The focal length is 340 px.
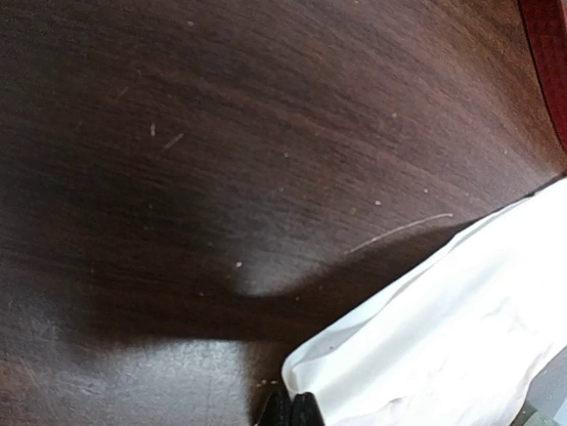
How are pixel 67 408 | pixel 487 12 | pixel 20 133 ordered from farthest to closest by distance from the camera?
pixel 487 12, pixel 67 408, pixel 20 133

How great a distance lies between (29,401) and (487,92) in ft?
0.700

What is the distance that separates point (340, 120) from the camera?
0.333 feet

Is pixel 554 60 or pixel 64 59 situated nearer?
pixel 64 59

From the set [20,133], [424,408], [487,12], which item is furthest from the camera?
[424,408]

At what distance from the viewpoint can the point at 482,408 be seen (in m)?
0.229

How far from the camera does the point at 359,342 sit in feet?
0.428

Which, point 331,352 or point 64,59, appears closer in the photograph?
point 64,59

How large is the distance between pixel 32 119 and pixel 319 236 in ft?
0.294

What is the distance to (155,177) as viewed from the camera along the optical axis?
3.31 inches

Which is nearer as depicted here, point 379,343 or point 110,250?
point 110,250

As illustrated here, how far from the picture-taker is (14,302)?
0.075 m

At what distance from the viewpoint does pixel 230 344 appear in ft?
0.350

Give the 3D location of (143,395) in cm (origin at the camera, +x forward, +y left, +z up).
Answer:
(9.8, 4.7, -6.1)

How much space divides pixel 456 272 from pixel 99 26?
0.167 m

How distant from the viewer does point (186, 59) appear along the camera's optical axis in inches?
3.13

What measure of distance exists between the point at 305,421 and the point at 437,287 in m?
0.097

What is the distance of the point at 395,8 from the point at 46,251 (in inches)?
5.09

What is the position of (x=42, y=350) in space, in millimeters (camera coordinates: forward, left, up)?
(81, 73, -40)

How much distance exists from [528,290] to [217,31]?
0.804 feet

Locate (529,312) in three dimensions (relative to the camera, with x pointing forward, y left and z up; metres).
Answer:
(0.212, -0.191, -0.075)

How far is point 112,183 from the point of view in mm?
80

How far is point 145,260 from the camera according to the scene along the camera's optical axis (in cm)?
8.8
